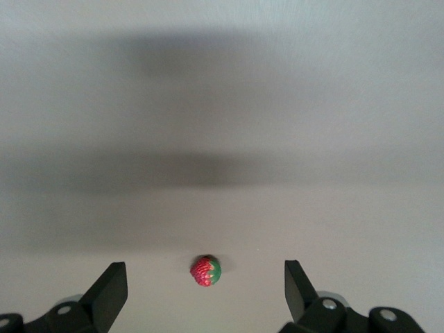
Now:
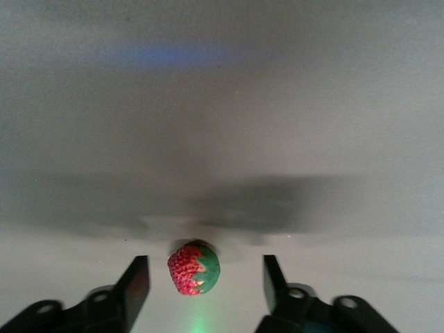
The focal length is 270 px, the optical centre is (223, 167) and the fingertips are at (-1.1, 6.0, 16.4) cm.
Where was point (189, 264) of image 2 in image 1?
[205, 265]
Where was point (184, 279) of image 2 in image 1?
[202, 274]
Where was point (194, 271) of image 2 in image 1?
[208, 269]
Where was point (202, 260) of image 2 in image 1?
[212, 263]
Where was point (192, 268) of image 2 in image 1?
[207, 267]
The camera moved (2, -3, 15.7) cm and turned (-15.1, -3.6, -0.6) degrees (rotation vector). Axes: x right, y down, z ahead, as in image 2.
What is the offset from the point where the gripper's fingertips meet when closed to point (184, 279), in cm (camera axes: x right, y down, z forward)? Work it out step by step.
Same point in image 1: (202, 274)
Lens distortion: small
With the camera's turn undone = (202, 274) rotated by (15.1, 3.6, 0.6) degrees = (219, 198)
Shift in y = 198 − 279 = -81 px
Pixels from centre = 198 − 167 = 31 px
Depth = (focal length × move down − pixels from centre × move ahead) / shift = (270 × (-3) − 31 × 15.7) / (-81) = (-810 − 486.7) / (-81) = -1296.7 / (-81) = 16.0 cm
Right of the camera = (x − centre x) × depth / focal length = (184 − 223) × 16.0 / 270 = -2.3 cm
Down from the camera = (y − centre y) × depth / focal length = (279 − 167) × 16.0 / 270 = 6.6 cm
From the fingertips = (right, down, depth) − fingertips = (-2.3, 6.6, 16.0) − (-1.1, 6.0, 16.4) = (-1.2, 0.6, -0.4) cm
Between the fingers? yes
